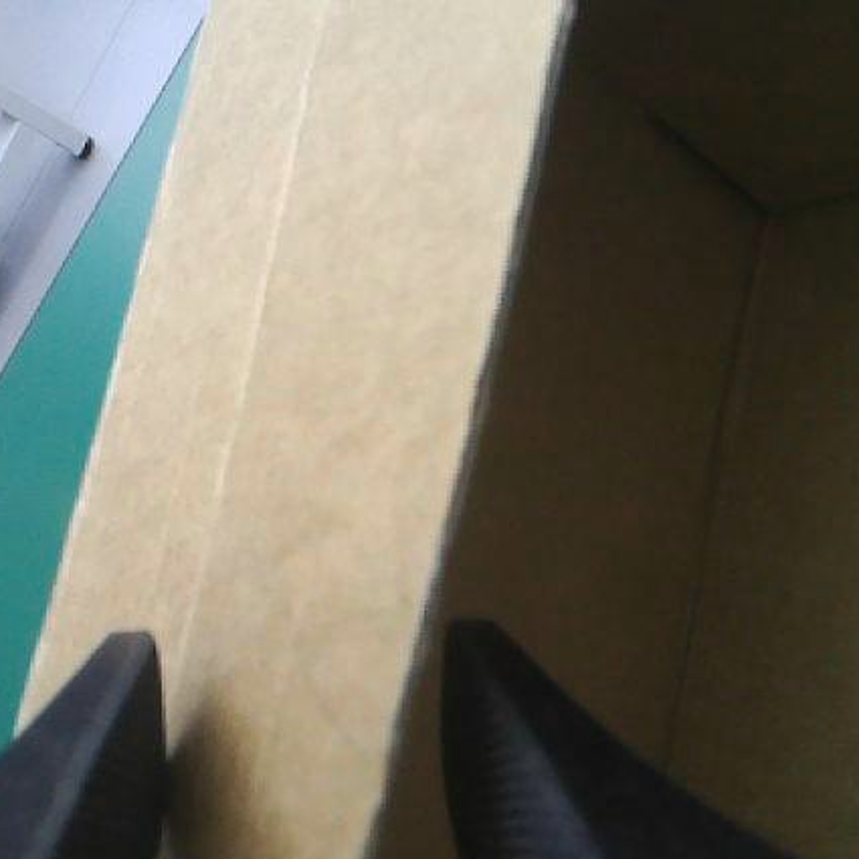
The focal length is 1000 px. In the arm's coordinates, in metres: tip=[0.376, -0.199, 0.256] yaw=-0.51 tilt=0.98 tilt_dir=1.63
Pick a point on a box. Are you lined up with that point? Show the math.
Box: pixel (409, 227)
Where the gripper would land if it went straight down: (304, 697)
Offset right in the picture ≈ 0.032 m
Offset up in the picture ≈ 0.042 m
Picture right, in the arm's axes = (cos(yaw), sin(yaw)) = (cos(-0.51), sin(-0.51)) = (0.873, -0.488)
Picture up, in the arm's axes = (-sin(yaw), cos(yaw)) = (0.488, 0.873)
Move = offset right × picture right + offset up × picture up = 0.032 × (0.873, -0.488) + 0.042 × (0.488, 0.873) = (0.048, 0.021) m
Goal = tip + move = (0.376, -0.199) + (0.048, 0.021) = (0.424, -0.178) m
Distance to move = √(0.048² + 0.021²) = 0.052 m
Lined up (within 0.02 m)? 0.052 ≥ 0.02, so no
